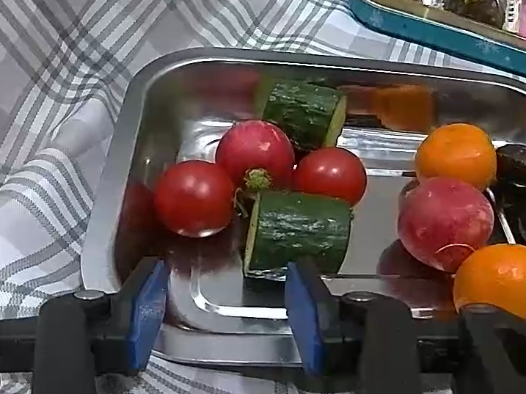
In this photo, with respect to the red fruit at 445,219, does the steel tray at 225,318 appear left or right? left
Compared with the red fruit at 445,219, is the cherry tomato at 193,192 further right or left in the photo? left
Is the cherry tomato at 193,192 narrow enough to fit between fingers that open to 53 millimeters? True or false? true
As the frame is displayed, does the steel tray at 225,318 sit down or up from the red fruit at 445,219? down
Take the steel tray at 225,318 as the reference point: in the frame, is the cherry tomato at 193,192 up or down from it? up
